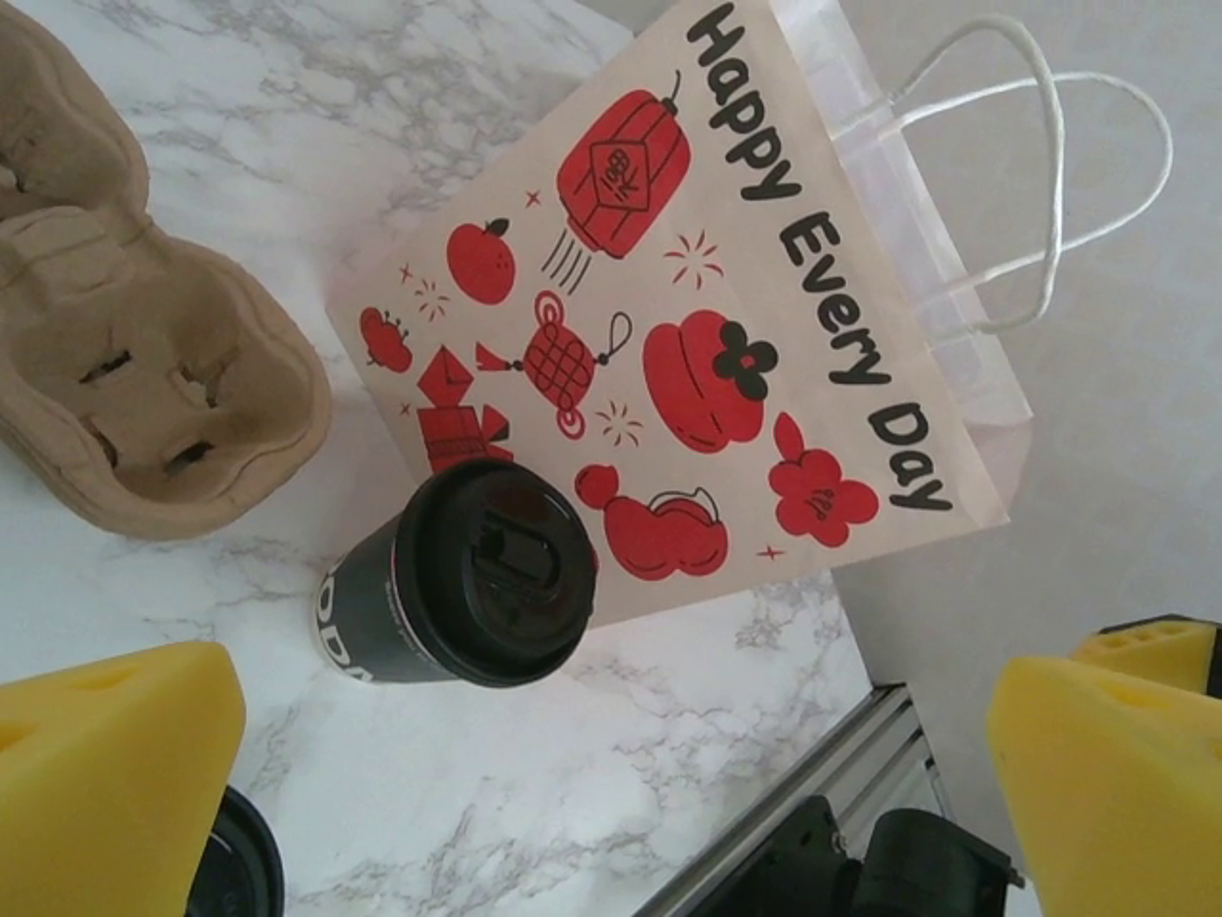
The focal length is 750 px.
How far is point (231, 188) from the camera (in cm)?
38.3
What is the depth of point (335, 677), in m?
0.338
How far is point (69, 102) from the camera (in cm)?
28.2
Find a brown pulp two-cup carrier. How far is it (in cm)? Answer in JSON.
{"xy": [163, 392], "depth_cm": 30.8}
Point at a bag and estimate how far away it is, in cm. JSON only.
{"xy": [673, 314], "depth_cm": 29.1}
